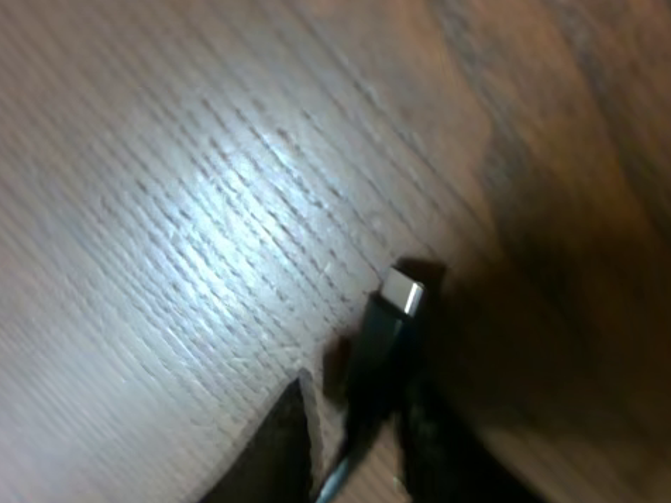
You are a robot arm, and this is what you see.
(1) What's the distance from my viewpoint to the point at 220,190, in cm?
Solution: Looks like 9.2 centimetres.
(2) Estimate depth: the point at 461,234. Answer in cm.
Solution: I'd estimate 8.1 centimetres.
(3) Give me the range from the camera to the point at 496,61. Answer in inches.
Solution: Around 2.8 inches.
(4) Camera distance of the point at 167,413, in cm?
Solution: Depth: 11.8 centimetres.
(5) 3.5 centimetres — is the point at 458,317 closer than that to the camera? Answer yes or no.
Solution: no
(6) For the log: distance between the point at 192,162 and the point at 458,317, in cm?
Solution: About 6.0 centimetres, straight-line.
